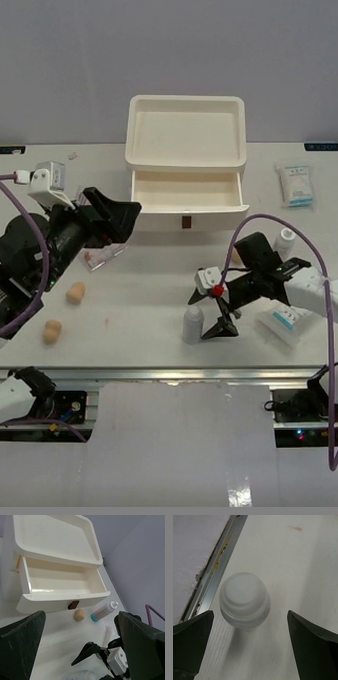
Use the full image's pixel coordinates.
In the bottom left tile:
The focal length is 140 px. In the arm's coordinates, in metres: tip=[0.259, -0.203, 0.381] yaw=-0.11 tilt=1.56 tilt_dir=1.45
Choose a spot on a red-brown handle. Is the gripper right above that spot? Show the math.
Red-brown handle: pixel (73, 605)
Where the gripper would land: (13, 668)
Error right in the picture ≈ 0.071 m
Error up in the picture ≈ 0.135 m
Picture right, in the arm's axes = (cos(yaw), sin(yaw)) = (cos(-0.11), sin(-0.11)) = (0.994, -0.110)
Picture up, in the arm's axes = (-sin(yaw), cos(yaw)) = (0.110, 0.994)
Move = error right × picture right + error up × picture up = 0.071 × (0.994, -0.110) + 0.135 × (0.110, 0.994) = (0.085, 0.126) m
New position = tip + move = (0.259, -0.203) + (0.085, 0.126) = (0.344, -0.077) m
Length of the move = √(0.085² + 0.126²) = 0.152 m
Lined up (within 0.02 m)? 0.152 ≥ 0.02, so no
